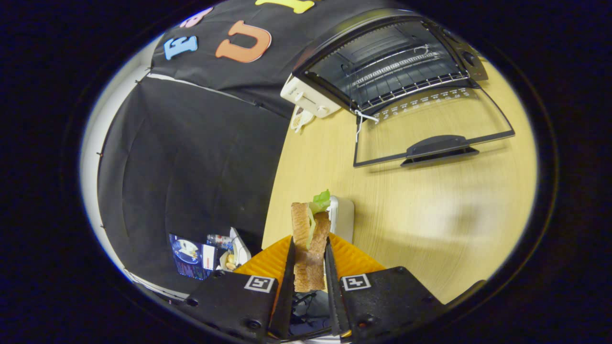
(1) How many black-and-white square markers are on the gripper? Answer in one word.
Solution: Two
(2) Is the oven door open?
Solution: Yes, the oven door is open.
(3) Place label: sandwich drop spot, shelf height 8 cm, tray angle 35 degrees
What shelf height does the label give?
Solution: 8 cm
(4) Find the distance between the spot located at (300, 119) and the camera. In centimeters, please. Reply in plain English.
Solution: I'd estimate 54.6 centimeters.
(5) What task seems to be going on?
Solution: The gripper seems to be handling a sandwich near an open toaster oven.
